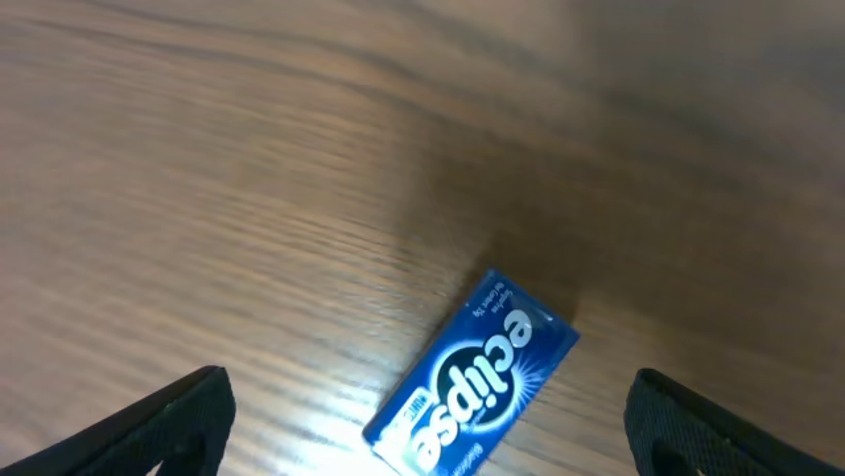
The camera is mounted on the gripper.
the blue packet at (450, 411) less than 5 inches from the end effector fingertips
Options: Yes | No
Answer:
Yes
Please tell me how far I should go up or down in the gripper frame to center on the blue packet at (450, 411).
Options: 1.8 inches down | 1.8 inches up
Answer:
1.8 inches down
